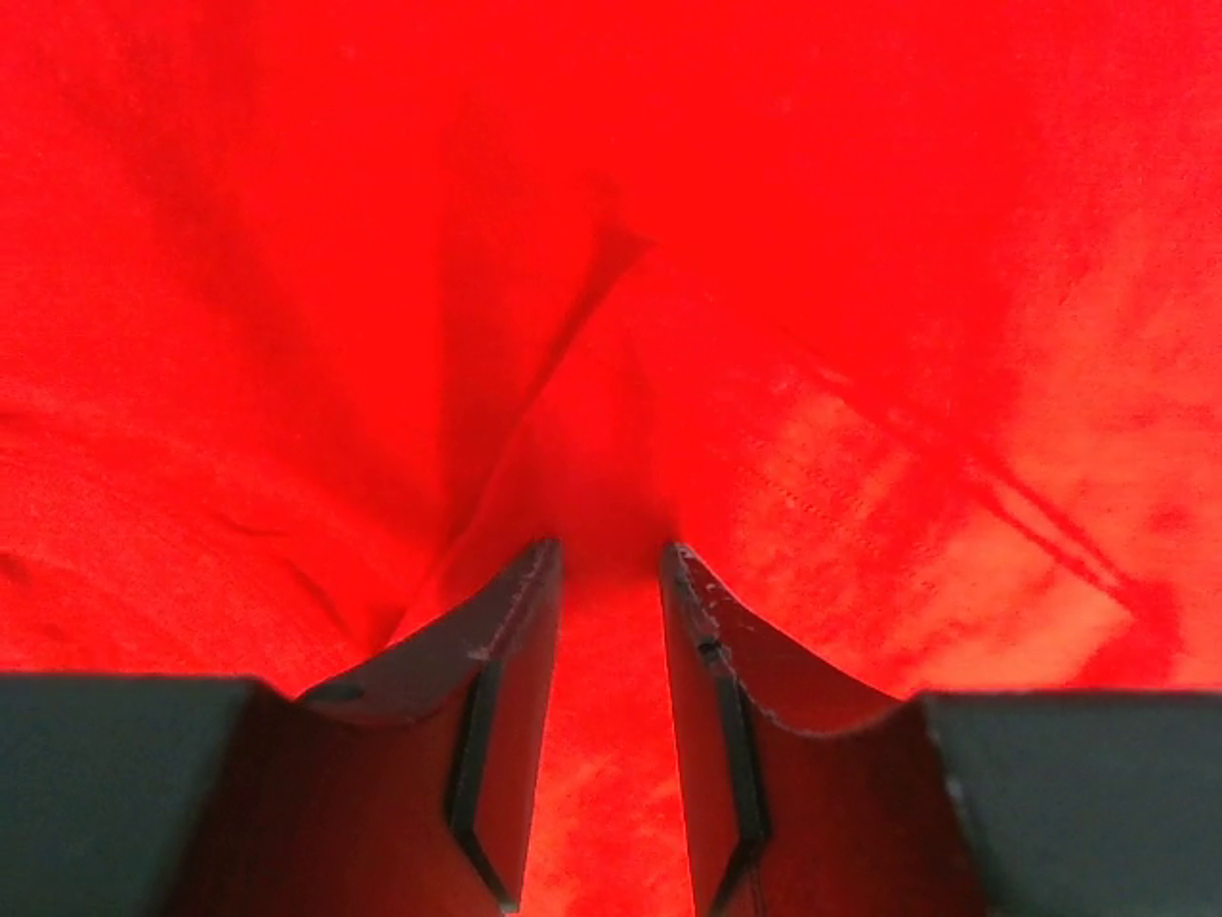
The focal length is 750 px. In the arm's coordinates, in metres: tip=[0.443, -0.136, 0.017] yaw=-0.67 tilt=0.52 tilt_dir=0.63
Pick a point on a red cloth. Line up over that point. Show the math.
Red cloth: pixel (829, 295)
Spot straight below the gripper: (602, 556)
Error right in the picture ≈ 0.042 m
Error up in the picture ≈ 0.052 m
Picture right, in the arm's axes = (cos(yaw), sin(yaw)) = (cos(-0.67), sin(-0.67)) = (0.784, -0.621)
Picture up, in the arm's axes = (-sin(yaw), cos(yaw)) = (0.621, 0.784)
Move = error right * picture right + error up * picture up = 0.042 * (0.784, -0.621) + 0.052 * (0.621, 0.784) = (0.065, 0.015) m
Target = tip + move = (0.443, -0.136) + (0.065, 0.015) = (0.508, -0.121) m
Length of the move = sqrt(0.065^2 + 0.015^2) = 0.067 m
Lined up before moving (within 0.02 m)? 0.067 >= 0.02, so no
